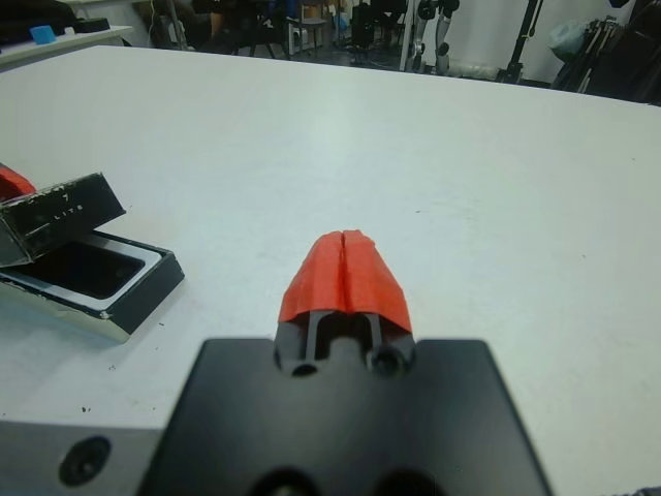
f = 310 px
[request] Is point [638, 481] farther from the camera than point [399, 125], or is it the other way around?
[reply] Point [399, 125].
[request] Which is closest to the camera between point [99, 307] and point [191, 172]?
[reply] Point [99, 307].
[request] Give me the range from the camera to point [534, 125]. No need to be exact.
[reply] ~409 millimetres.
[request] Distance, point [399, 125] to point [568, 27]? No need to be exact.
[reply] ~3148 millimetres.
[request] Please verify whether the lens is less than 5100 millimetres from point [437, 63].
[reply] Yes.
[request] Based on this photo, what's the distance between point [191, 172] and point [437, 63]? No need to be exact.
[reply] ~3261 millimetres.
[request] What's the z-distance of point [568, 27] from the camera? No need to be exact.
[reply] ~2374 millimetres.
